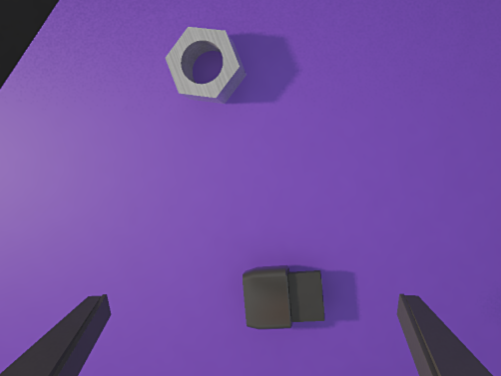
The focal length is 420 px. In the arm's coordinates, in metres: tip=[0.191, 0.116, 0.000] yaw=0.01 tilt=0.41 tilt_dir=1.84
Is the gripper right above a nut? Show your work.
Nut: pixel (189, 56)
Where the gripper would land: (281, 255)
Offset right in the picture ≈ -0.045 m
Offset up in the picture ≈ 0.100 m
Picture right, in the arm's axes = (cos(yaw), sin(yaw)) = (cos(0.01), sin(0.01)) = (1.000, 0.010)
Picture up, in the arm's axes = (-sin(yaw), cos(yaw)) = (-0.010, 1.000)
Move = offset right × picture right + offset up × picture up = -0.045 × (1.000, 0.010) + 0.100 × (-0.010, 1.000) = (-0.046, 0.100) m
Target = tip + move = (0.191, 0.116) + (-0.046, 0.100) = (0.145, 0.216) m
Distance to move = √((-0.046)² + 0.100²) = 0.110 m
Lined up (within 0.02 m)? 0.110 ≥ 0.02, so no
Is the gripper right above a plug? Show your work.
Plug: pixel (281, 297)
Where the gripper would land: (281, 255)
Offset right in the picture ≈ 0.001 m
Offset up in the picture ≈ -0.017 m
Picture right, in the arm's axes = (cos(yaw), sin(yaw)) = (cos(0.01), sin(0.01)) = (1.000, 0.010)
Picture up, in the arm's axes = (-sin(yaw), cos(yaw)) = (-0.010, 1.000)
Move = offset right × picture right + offset up × picture up = 0.001 × (1.000, 0.010) + (-0.017) × (-0.010, 1.000) = (0.001, -0.017) m
Target = tip + move = (0.191, 0.116) + (0.001, -0.017) = (0.192, 0.099) m
Distance to move = √(0.001² + (-0.017)²) = 0.017 m
Lined up (within 0.02 m)? 0.017 < 0.02, so yes
